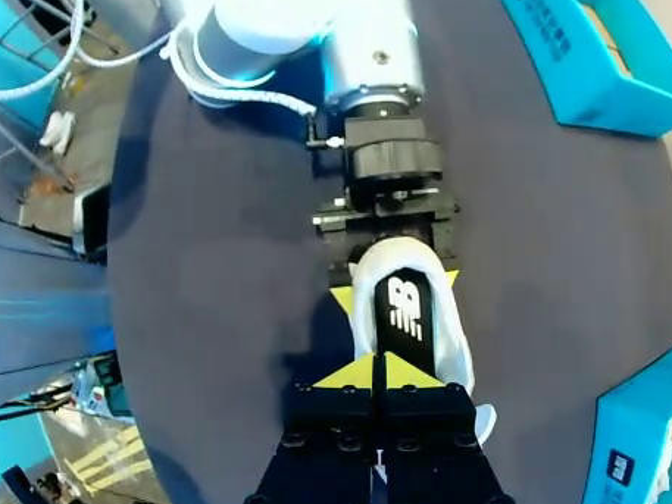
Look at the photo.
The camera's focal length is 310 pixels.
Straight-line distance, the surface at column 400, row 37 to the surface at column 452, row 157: sixteen centimetres.
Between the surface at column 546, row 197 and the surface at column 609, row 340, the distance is twenty-three centimetres.
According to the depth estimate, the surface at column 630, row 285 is thirty centimetres from the camera.
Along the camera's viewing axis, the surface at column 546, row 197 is thirty-two centimetres out.
